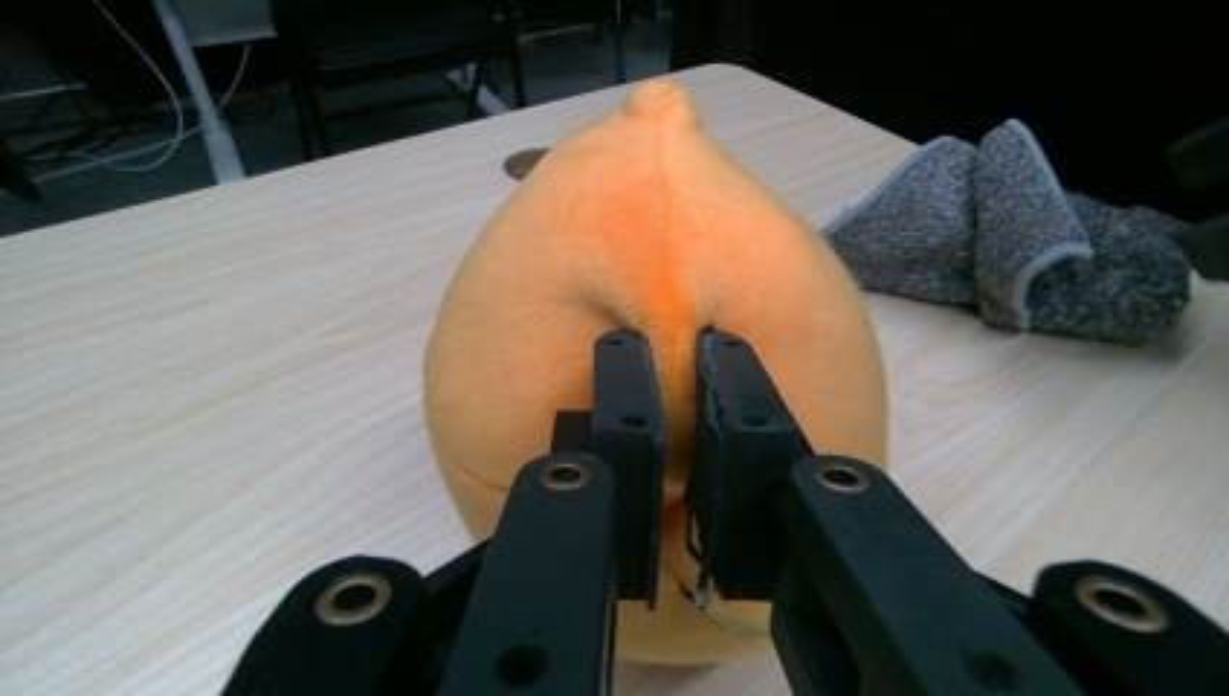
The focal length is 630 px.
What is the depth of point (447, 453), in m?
0.123
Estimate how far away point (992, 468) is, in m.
0.251
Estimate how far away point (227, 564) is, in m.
0.208
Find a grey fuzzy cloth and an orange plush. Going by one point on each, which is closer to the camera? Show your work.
Grey fuzzy cloth: at (969, 233), depth ≈ 29.8 cm
Orange plush: at (639, 239), depth ≈ 10.9 cm
Depths: 10.9 < 29.8
Closer: orange plush
